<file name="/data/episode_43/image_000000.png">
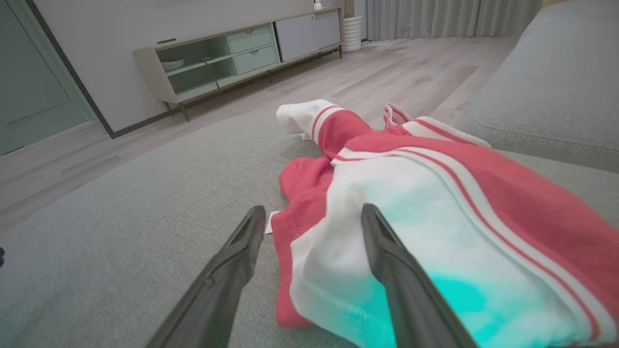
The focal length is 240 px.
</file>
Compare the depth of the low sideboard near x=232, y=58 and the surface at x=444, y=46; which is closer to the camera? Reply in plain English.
The nearer to the camera, of the low sideboard near x=232, y=58 and the surface at x=444, y=46, is the low sideboard near x=232, y=58.
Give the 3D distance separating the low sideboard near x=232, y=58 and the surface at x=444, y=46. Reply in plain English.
Going straight from the low sideboard near x=232, y=58 to the surface at x=444, y=46 covers 2.15 metres.
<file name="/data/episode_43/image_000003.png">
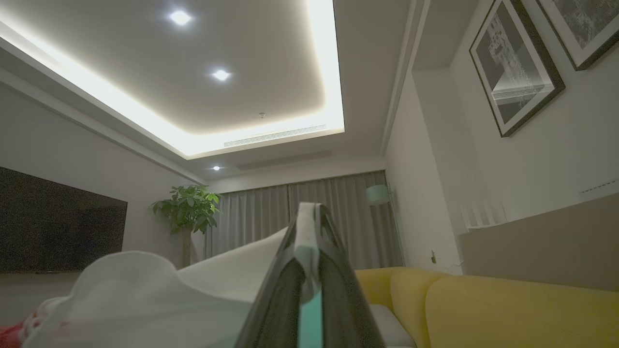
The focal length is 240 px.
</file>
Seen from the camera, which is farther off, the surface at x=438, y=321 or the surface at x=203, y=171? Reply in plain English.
In this photo, of the surface at x=438, y=321 and the surface at x=203, y=171, the more distant one is the surface at x=203, y=171.
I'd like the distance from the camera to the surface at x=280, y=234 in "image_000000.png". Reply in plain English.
From where the picture was taken, the surface at x=280, y=234 in "image_000000.png" is about 0.15 metres away.
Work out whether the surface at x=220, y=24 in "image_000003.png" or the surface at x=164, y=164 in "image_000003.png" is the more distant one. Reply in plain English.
Measured from the camera, the farther of the surface at x=220, y=24 in "image_000003.png" and the surface at x=164, y=164 in "image_000003.png" is the surface at x=164, y=164 in "image_000003.png".
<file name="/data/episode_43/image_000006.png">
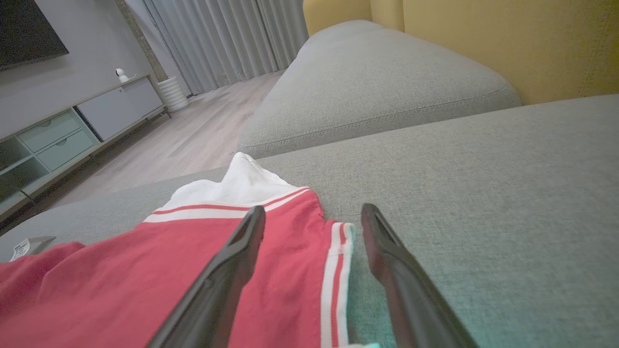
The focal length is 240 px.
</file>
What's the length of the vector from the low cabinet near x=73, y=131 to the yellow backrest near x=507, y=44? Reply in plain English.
In the real scene, the low cabinet near x=73, y=131 and the yellow backrest near x=507, y=44 are separated by 2.51 metres, point to point.
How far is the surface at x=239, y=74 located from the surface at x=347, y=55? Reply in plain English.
The actual distance between the surface at x=239, y=74 and the surface at x=347, y=55 is close to 3.13 metres.
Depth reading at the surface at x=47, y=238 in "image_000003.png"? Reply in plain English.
The estimated depth of the surface at x=47, y=238 in "image_000003.png" from the camera is 1.75 metres.
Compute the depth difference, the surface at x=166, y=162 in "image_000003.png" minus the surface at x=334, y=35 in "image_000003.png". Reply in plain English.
The surface at x=166, y=162 in "image_000003.png" is farther from the camera than the surface at x=334, y=35 in "image_000003.png" by 1.47 metres.
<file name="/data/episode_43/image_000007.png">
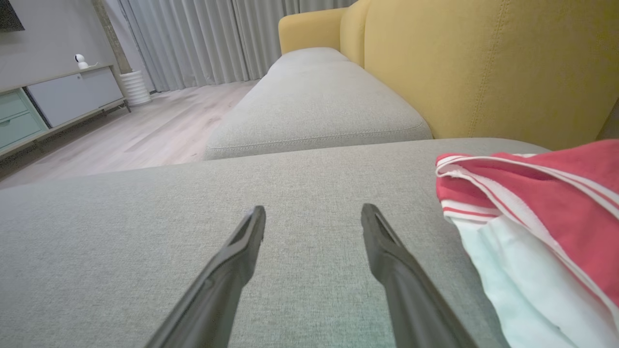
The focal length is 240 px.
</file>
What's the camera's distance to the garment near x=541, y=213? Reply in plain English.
By my estimate, the garment near x=541, y=213 is 0.14 metres from the camera.
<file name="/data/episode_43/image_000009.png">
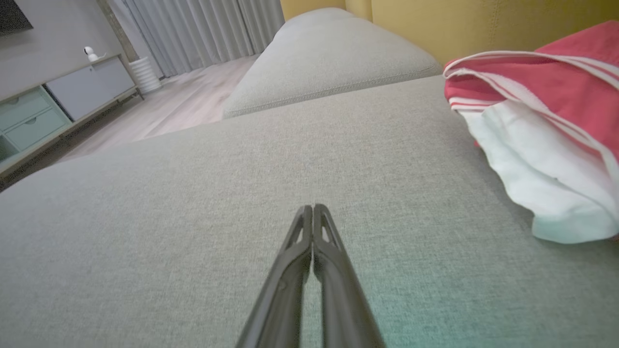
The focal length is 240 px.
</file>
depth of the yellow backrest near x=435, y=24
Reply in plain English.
From the viewpoint of this photo, the yellow backrest near x=435, y=24 is 0.58 metres away.
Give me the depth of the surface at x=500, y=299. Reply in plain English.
The surface at x=500, y=299 has a depth from the camera of 0.12 metres.
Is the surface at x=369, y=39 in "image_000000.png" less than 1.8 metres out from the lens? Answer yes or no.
No.
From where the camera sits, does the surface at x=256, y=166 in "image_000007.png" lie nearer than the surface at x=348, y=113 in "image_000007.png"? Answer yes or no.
Yes.
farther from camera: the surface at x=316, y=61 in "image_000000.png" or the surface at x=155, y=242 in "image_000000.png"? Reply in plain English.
Comparing the surface at x=155, y=242 in "image_000000.png" and the surface at x=316, y=61 in "image_000000.png", the more distant object is the surface at x=316, y=61 in "image_000000.png".
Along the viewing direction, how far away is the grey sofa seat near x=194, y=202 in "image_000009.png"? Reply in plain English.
The distance from the camera to the grey sofa seat near x=194, y=202 in "image_000009.png" comes out to 0.22 metres.
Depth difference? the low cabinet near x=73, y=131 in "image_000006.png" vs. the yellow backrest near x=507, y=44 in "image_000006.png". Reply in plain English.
From the viewpoint, the low cabinet near x=73, y=131 in "image_000006.png" is farther than the yellow backrest near x=507, y=44 in "image_000006.png" by approximately 1.29 metres.
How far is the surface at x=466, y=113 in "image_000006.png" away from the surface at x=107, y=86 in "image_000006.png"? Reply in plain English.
A straight line from the surface at x=466, y=113 in "image_000006.png" to the surface at x=107, y=86 in "image_000006.png" would be 3.20 metres long.
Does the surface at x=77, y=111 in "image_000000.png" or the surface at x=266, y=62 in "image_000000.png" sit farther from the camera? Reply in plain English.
For the surface at x=77, y=111 in "image_000000.png" versus the surface at x=266, y=62 in "image_000000.png", the deeper object is the surface at x=77, y=111 in "image_000000.png".
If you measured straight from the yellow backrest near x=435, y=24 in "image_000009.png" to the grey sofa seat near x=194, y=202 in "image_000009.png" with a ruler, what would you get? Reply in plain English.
The distance from the yellow backrest near x=435, y=24 in "image_000009.png" to the grey sofa seat near x=194, y=202 in "image_000009.png" is 0.70 metres.
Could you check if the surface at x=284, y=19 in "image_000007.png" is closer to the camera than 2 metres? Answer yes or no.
No.
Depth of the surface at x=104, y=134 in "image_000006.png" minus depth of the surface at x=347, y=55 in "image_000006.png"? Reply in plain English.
Subtracting the depth of the surface at x=347, y=55 in "image_000006.png" from that of the surface at x=104, y=134 in "image_000006.png" gives 1.17 metres.
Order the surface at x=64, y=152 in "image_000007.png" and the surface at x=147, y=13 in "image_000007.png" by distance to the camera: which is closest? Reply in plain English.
Of the surface at x=64, y=152 in "image_000007.png" and the surface at x=147, y=13 in "image_000007.png", the lower depth value goes to the surface at x=64, y=152 in "image_000007.png".
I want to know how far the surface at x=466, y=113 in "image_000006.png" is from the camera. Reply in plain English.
The surface at x=466, y=113 in "image_000006.png" appears at a camera distance of 0.39 metres.
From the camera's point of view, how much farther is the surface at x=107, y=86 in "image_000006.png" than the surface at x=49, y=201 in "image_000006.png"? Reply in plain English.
The additional distance from the camera to the surface at x=107, y=86 in "image_000006.png", beyond the surface at x=49, y=201 in "image_000006.png", is 0.71 metres.
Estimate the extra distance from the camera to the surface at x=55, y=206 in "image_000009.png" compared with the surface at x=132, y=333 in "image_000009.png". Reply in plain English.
The extra depth of the surface at x=55, y=206 in "image_000009.png" over the surface at x=132, y=333 in "image_000009.png" is 0.14 metres.
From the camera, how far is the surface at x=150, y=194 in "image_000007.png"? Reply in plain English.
From where the picture was taken, the surface at x=150, y=194 in "image_000007.png" is about 0.30 metres away.
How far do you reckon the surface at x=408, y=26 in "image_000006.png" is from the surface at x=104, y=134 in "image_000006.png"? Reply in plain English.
A straight line from the surface at x=408, y=26 in "image_000006.png" to the surface at x=104, y=134 in "image_000006.png" would be 2.34 metres long.
